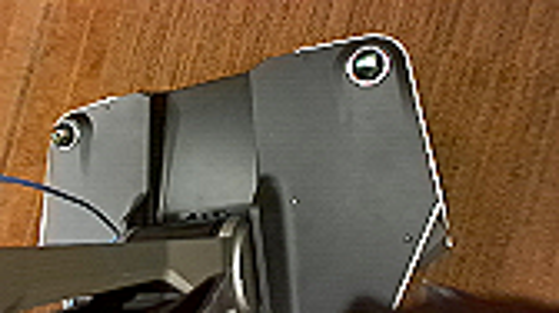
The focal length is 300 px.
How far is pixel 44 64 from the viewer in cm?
94.7

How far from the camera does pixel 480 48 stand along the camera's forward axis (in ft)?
2.02

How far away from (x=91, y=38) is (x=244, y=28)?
0.50 meters

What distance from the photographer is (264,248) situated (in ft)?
1.30

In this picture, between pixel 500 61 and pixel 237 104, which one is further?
pixel 500 61

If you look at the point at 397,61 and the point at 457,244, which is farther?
the point at 457,244

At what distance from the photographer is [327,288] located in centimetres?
37.7

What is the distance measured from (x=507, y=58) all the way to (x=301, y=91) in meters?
0.47

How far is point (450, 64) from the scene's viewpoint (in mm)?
629

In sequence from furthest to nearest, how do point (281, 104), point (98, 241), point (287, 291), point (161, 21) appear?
point (161, 21)
point (98, 241)
point (281, 104)
point (287, 291)

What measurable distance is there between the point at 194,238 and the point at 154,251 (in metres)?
0.06

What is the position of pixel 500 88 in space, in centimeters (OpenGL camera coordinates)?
(44.5, 13.7, -60.2)

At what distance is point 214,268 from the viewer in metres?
0.32

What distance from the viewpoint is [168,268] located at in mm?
285

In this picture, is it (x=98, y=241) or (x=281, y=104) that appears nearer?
(x=281, y=104)

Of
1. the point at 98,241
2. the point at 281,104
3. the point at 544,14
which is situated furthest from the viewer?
the point at 544,14

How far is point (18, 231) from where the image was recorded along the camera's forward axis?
90.0cm

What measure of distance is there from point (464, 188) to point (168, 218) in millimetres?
569

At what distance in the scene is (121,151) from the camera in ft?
1.68

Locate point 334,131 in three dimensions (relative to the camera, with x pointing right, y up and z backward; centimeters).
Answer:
(7.6, 3.4, -41.1)

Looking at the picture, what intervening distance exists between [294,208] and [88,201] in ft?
1.21

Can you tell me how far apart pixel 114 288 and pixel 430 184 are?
34.8 cm

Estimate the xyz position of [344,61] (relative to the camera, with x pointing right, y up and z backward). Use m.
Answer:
(0.091, 0.133, -0.420)
